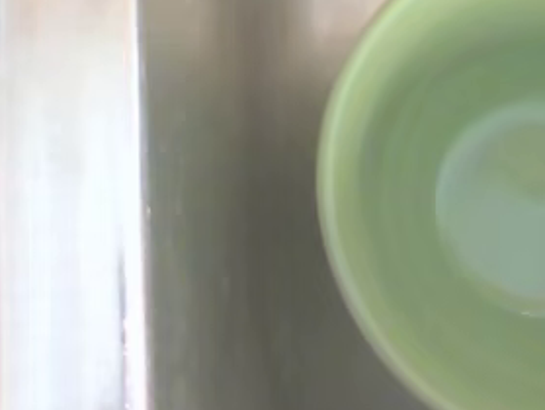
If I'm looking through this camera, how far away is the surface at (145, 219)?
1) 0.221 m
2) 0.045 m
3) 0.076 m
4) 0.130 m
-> 1
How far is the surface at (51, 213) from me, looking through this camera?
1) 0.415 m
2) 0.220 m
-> 2
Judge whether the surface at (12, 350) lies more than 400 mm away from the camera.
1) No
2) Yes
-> 1
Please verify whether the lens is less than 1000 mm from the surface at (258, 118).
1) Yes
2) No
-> 1
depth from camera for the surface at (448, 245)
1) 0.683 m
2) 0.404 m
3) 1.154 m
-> 2
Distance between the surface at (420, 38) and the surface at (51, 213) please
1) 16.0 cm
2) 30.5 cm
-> 1
